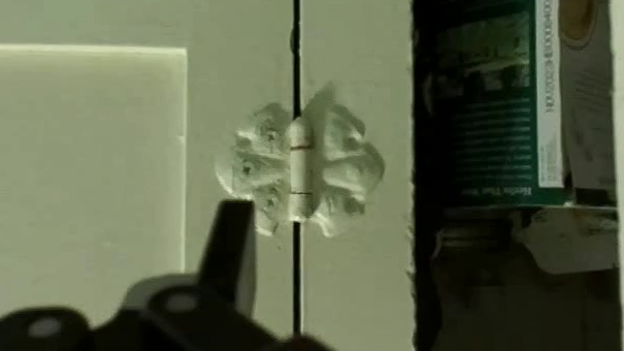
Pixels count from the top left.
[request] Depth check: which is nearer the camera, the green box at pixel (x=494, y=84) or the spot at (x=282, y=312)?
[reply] spot at (x=282, y=312)
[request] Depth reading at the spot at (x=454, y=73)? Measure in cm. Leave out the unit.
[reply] 35.8
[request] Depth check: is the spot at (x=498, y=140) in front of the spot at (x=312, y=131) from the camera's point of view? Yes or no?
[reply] No
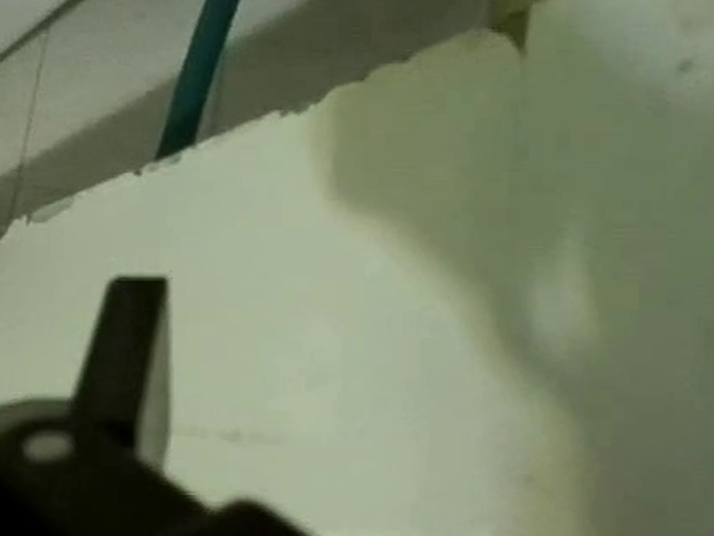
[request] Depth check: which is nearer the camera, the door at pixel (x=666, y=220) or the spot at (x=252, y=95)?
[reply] door at pixel (x=666, y=220)
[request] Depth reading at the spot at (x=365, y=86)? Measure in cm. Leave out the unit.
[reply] 21.3
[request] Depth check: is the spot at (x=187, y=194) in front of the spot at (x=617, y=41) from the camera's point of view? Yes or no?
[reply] No
